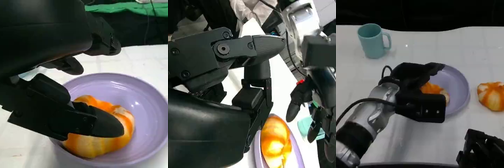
| range to the bread near (96, 147) | 16 cm. |
| sensor-to-plate near (145, 101) distance | 24 cm. |
| 3D distance between the bread near (96, 147) and pixel (152, 50) | 42 cm. |
| farther from camera (pixel (156, 7) vs pixel (152, 50)) | Pixel (156, 7). |
| depth excess of pixel (126, 15) over pixel (16, 149) | 47 cm. |
| pixel (97, 58) camera distance | 44 cm. |
| pixel (0, 163) z-depth | 19 cm. |
